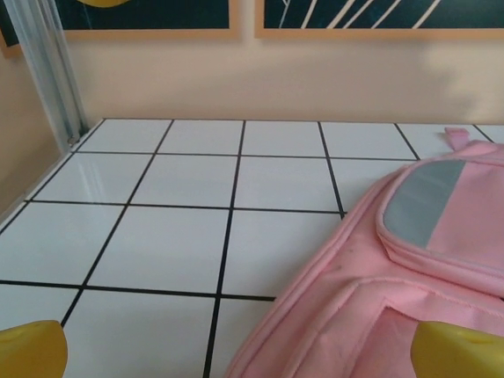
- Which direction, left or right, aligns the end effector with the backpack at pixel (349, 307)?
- Right, as far as I can tell.
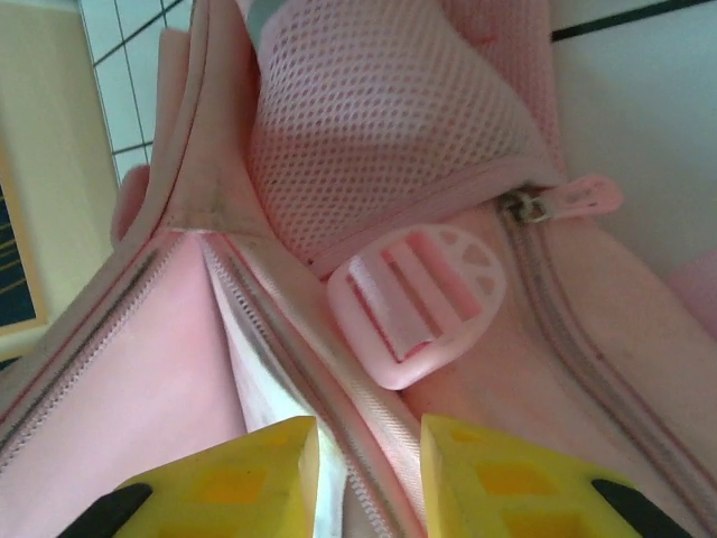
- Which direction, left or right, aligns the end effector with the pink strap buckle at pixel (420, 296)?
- Right, as far as I can tell.
